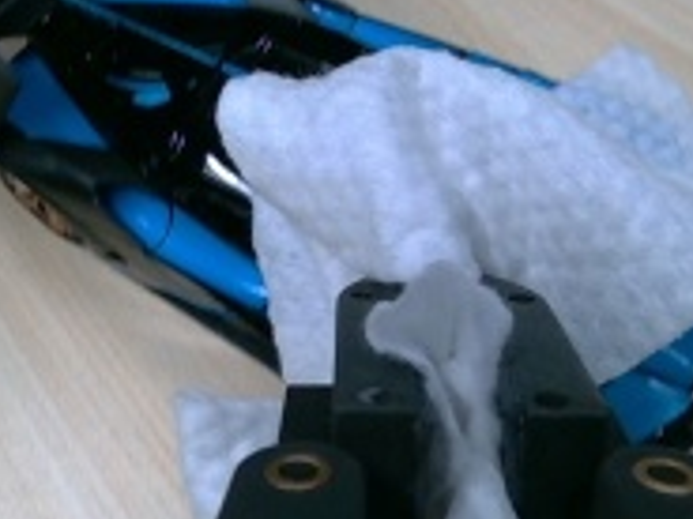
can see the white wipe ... yes
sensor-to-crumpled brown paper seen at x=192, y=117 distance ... not in view
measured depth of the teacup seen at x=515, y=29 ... teacup not visible
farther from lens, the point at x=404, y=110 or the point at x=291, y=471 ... the point at x=404, y=110
